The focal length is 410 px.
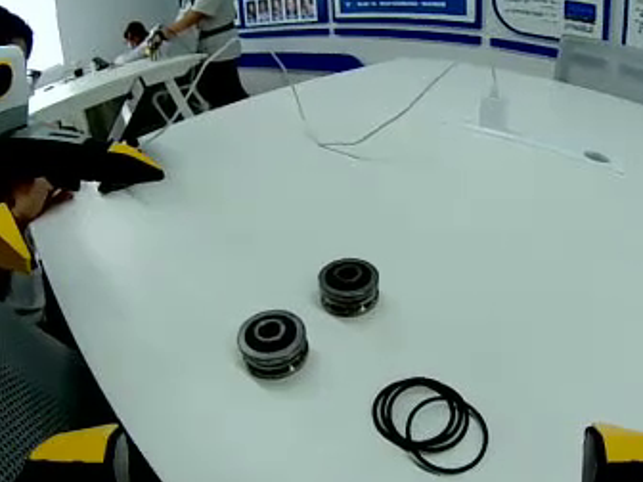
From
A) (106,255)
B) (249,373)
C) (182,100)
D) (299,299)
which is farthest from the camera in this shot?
(182,100)

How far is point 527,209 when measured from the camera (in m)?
0.364

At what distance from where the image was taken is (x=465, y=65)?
3.594 ft

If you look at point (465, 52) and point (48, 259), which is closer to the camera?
point (48, 259)

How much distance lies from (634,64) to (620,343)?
0.987 metres

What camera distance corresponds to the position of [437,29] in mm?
2222

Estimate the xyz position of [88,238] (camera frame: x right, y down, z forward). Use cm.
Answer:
(-25.6, -0.3, 39.4)

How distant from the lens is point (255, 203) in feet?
1.372

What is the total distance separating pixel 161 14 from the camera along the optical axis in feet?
12.770

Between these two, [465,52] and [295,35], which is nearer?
[465,52]

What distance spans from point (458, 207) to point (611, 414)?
248mm

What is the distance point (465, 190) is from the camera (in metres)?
0.406

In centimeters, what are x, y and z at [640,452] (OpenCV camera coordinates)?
(8.0, 5.5, 6.9)

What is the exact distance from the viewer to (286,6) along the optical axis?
2.978m

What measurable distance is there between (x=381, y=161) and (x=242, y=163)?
182mm

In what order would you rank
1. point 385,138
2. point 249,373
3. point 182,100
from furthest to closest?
point 182,100 > point 385,138 > point 249,373

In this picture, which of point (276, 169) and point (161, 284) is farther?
point (276, 169)

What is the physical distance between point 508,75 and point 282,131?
2.430 feet

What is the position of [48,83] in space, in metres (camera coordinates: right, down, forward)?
(-2.941, -1.659, 3.368)

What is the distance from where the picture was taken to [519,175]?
0.432m

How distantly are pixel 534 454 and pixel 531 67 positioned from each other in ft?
7.677

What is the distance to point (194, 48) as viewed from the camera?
2272mm

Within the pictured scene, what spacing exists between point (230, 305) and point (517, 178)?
341 millimetres
